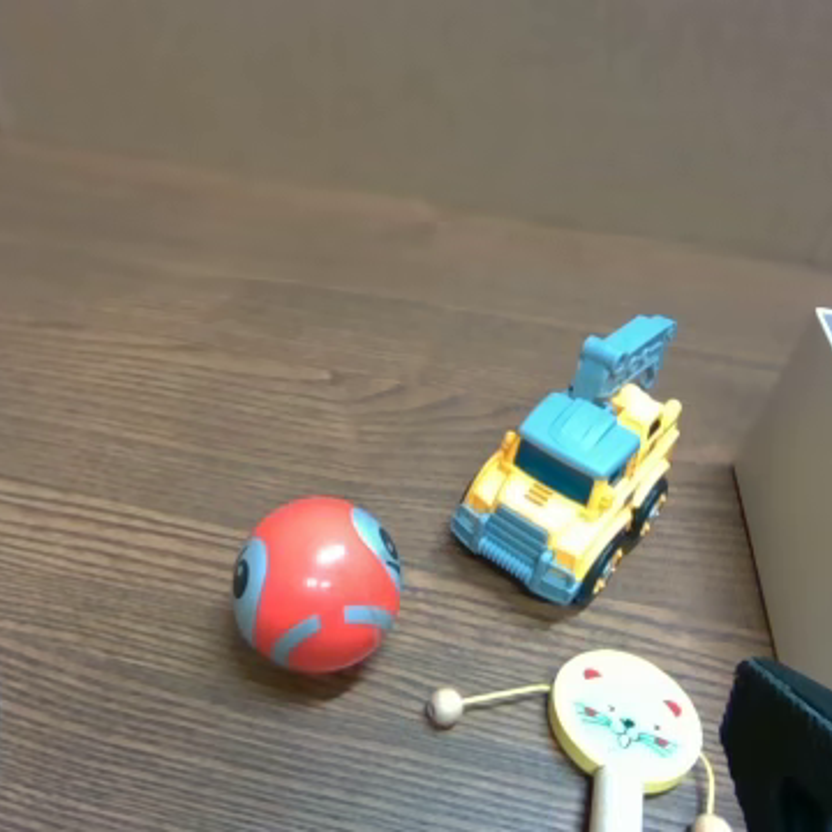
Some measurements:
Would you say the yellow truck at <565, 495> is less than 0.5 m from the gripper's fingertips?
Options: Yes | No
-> Yes
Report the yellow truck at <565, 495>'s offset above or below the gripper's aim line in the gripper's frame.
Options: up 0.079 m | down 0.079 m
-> down 0.079 m
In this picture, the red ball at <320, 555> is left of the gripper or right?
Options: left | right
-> left
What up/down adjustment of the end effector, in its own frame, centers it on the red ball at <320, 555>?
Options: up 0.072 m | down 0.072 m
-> down 0.072 m
